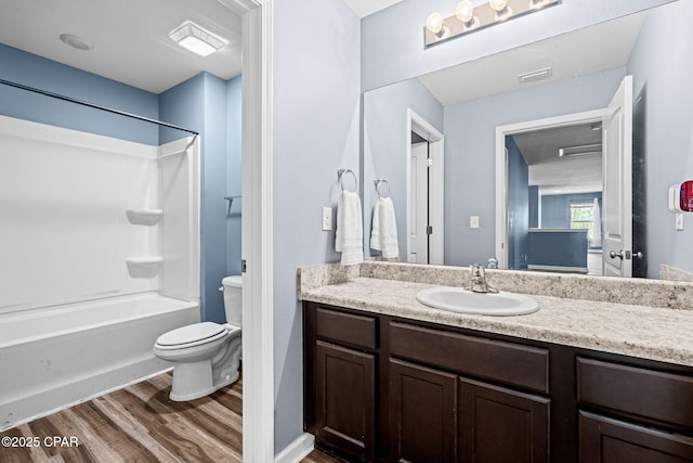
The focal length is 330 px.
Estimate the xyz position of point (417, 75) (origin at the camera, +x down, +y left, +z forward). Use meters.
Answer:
(-0.87, -0.39, 1.82)

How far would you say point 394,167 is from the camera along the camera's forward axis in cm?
199

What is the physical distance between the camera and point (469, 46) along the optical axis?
5.46ft

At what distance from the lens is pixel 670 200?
120cm

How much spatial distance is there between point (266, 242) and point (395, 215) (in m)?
0.85

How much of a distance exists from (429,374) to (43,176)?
3.14 metres

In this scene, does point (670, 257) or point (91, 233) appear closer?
point (670, 257)

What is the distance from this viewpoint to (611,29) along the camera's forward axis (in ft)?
4.41

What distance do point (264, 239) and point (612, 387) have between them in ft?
4.17

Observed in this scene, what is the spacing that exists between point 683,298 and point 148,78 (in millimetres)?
3770

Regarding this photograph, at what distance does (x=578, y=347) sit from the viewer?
962mm

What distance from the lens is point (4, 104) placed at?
7.72ft

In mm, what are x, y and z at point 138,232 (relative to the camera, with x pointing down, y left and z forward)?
(10, 1956, 3082)

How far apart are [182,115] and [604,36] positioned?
3071 mm

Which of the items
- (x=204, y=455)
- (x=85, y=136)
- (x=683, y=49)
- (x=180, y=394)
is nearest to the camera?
(x=683, y=49)

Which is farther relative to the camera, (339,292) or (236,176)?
(236,176)

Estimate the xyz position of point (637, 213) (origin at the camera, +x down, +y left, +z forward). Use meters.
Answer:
(-0.07, -1.17, 1.32)

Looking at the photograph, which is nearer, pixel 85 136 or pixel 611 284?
pixel 611 284

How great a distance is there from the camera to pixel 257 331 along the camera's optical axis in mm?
1435

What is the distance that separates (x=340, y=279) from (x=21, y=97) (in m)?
2.73

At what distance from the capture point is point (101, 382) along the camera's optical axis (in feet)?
7.31

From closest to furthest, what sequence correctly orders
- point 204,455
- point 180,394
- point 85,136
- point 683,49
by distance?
point 683,49, point 204,455, point 180,394, point 85,136

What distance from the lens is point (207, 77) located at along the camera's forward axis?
9.24ft
